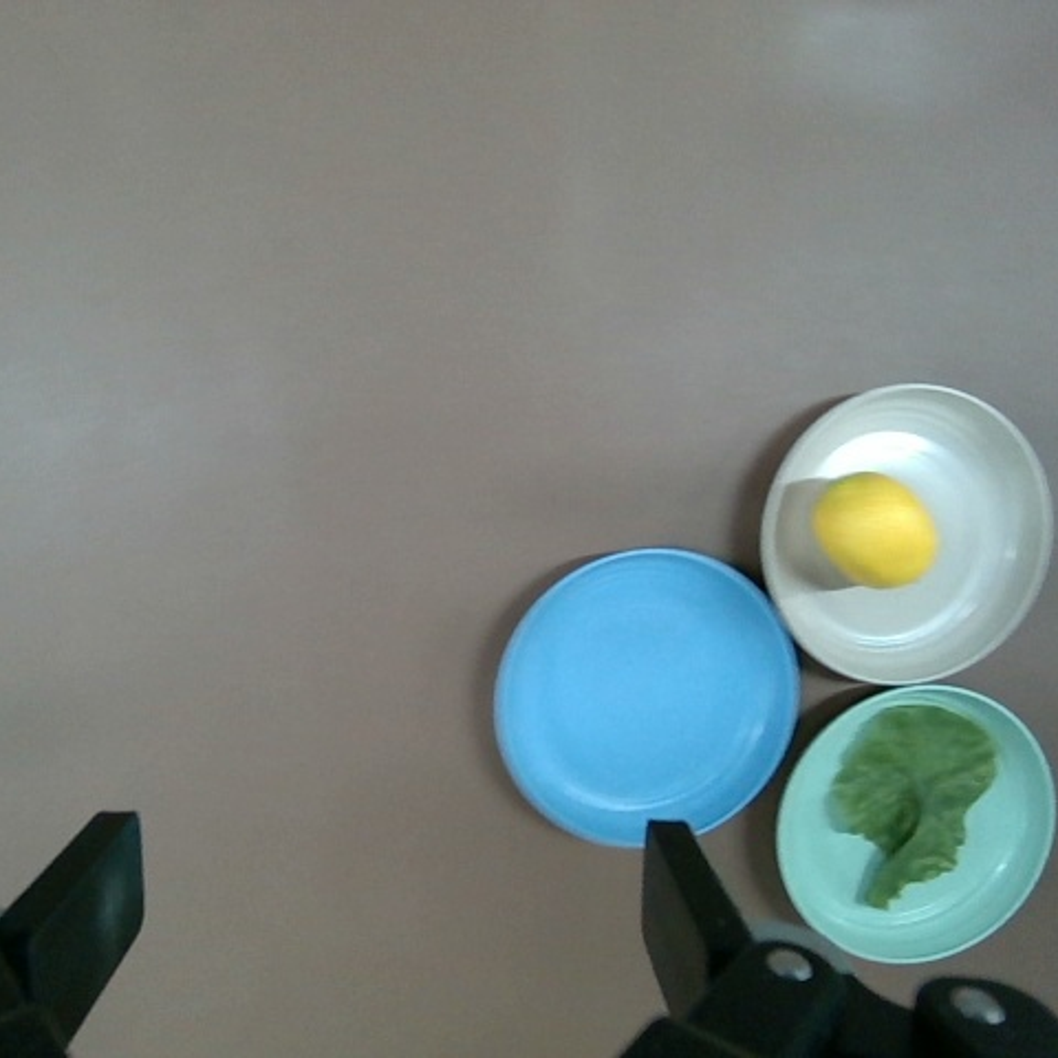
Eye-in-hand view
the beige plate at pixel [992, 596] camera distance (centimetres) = 56.0
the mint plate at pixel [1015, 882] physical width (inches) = 7.6
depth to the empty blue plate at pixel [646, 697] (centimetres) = 56.2
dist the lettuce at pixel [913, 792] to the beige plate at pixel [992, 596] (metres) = 0.142
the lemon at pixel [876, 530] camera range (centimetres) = 50.4
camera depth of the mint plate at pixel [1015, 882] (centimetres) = 58.0
